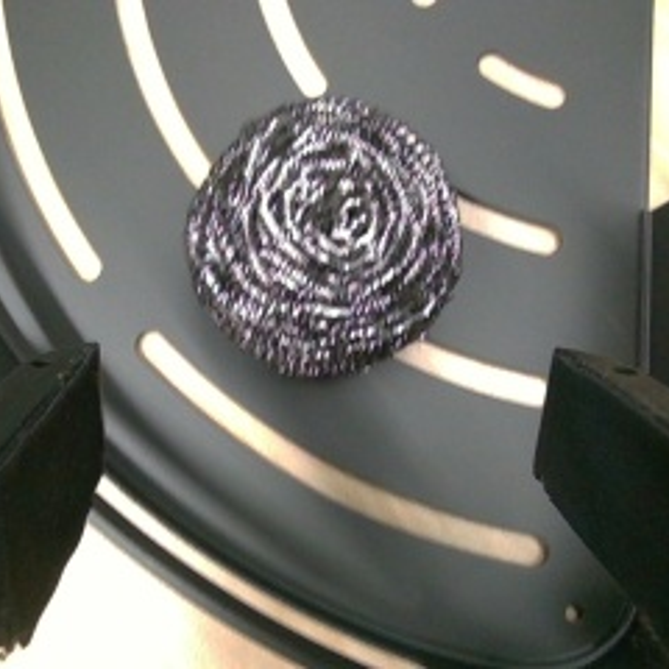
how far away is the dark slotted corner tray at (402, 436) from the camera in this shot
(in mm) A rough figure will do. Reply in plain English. 159 millimetres from the camera.
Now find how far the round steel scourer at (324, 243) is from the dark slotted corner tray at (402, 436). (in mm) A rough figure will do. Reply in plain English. Best guess: 61 millimetres.
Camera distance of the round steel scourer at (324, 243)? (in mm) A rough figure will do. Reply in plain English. 125 millimetres from the camera.
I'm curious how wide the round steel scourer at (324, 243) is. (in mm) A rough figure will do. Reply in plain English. Looks like 58 millimetres.
